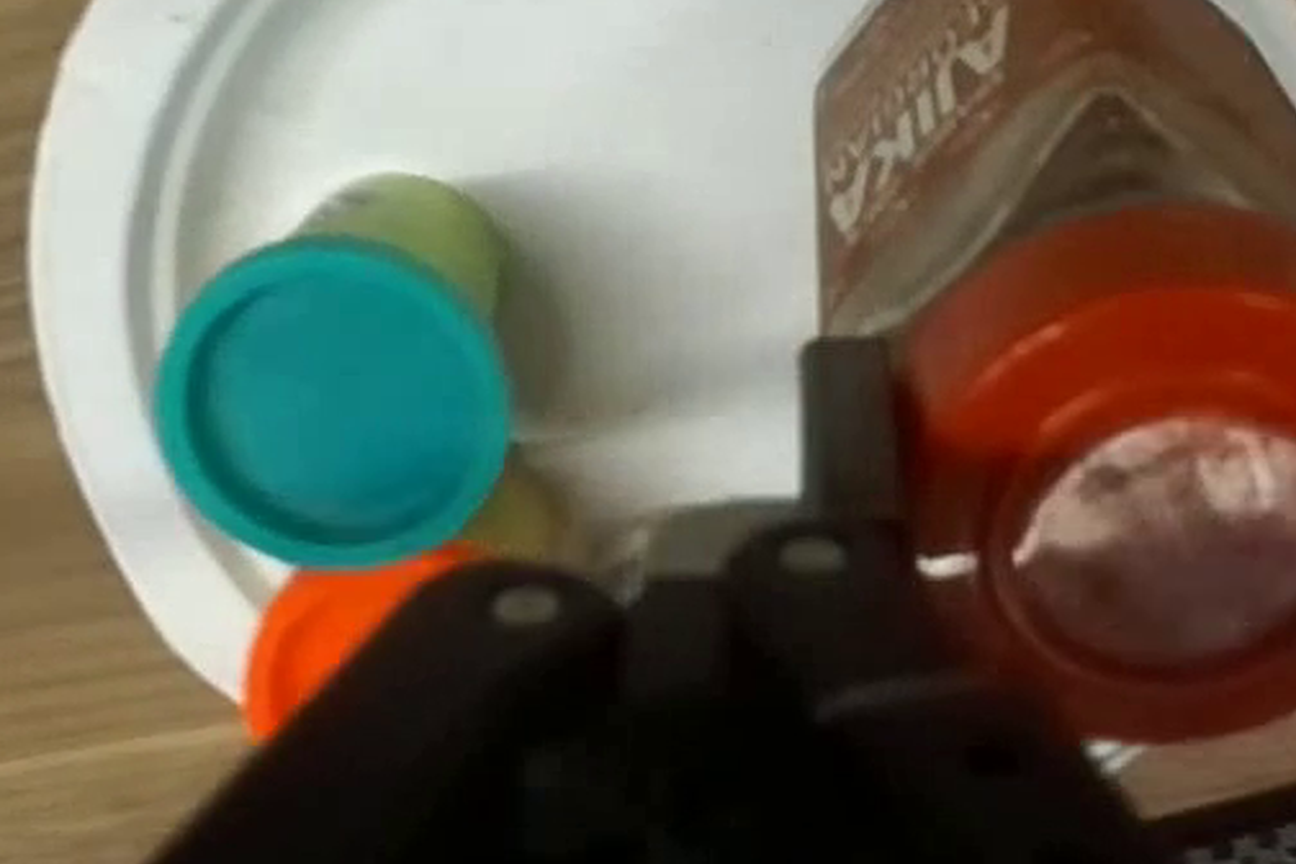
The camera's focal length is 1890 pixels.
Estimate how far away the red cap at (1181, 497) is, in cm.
14.8
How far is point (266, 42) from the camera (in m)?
0.298
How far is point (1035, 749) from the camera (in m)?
0.097
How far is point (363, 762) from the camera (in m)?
0.103
